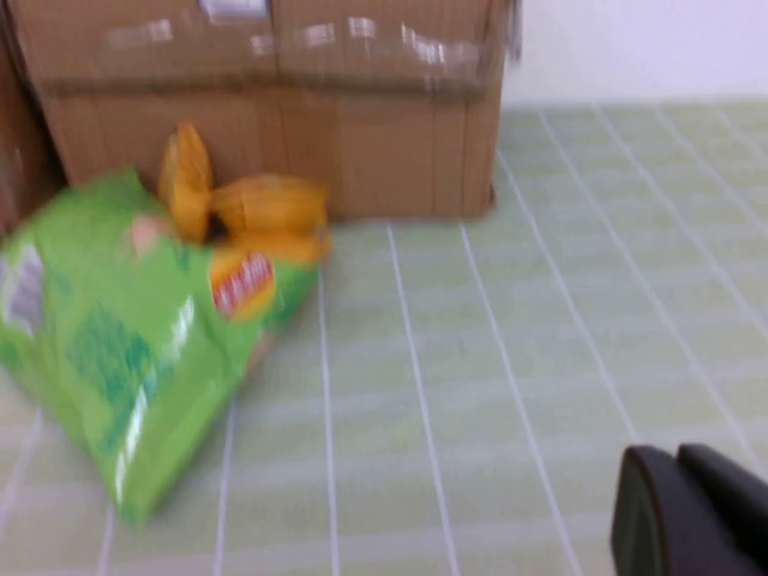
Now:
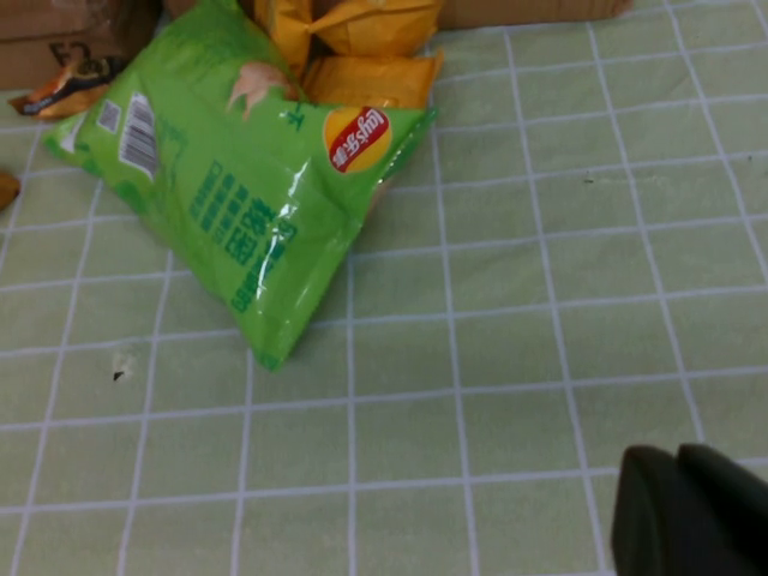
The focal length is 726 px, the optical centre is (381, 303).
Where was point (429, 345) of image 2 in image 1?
[306, 495]
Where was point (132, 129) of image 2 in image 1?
[16, 282]
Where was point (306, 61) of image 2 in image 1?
[203, 236]
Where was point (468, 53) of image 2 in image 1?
[355, 239]
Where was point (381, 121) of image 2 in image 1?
[265, 269]
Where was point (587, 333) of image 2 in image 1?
[466, 481]
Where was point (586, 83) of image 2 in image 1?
[459, 266]
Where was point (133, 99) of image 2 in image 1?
[26, 253]
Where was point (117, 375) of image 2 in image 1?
out of view
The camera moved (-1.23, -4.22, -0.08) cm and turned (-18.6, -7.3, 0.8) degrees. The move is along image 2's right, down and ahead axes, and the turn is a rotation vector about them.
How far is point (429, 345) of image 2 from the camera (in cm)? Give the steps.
Match in image 1: (306, 495)
Lens distortion: small
Corrected for the turn = (306, 495) rotated by (18.6, 7.3, -0.8) degrees = (401, 255)
Disparity in y = 255 - 345 = -90 px
Pixels from centre = 255 - 303 = -48 px
Depth = (focal length × move down - pixels from centre × move ahead) / disparity = (726 × (-4.22) - (-48) × (-0.08)) / (-90) = (-3063.72 - 3.84) / (-90) = -3067.56 / (-90) = 34.1 cm
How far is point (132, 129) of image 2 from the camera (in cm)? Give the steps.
Match in image 1: (16, 282)
Lens distortion: small
Corrected for the turn = (16, 282) rotated by (18.6, 7.3, -0.8) degrees = (106, 48)
Disparity in y = 48 - 129 = -81 px
Pixels from centre = 48 - 303 = -255 px
Depth = (focal length × move down - pixels from centre × move ahead) / disparity = (726 × (-4.22) - (-255) × (-0.08)) / (-81) = (-3063.72 - 20.4) / (-81) = -3084.12 / (-81) = 38.1 cm
